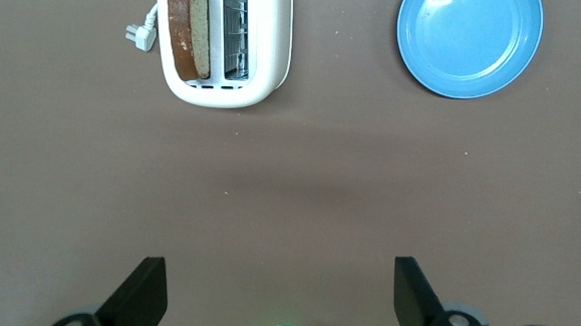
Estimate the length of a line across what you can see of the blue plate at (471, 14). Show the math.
Physical size: about 19.6 cm
Edges: (397, 24), (542, 24)
Size in pixels = 542 - 397 = 145 px
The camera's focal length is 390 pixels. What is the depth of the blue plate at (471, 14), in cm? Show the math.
Depth = focal length * physical size / size in pixels = 390 * 19.6 / 145 = 52.7 cm
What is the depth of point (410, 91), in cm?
57.3
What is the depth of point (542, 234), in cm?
61.6
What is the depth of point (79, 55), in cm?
58.0
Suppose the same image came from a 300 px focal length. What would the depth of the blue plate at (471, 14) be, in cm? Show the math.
Depth = focal length * physical size / size in pixels = 300 * 19.6 / 145 = 40.6 cm
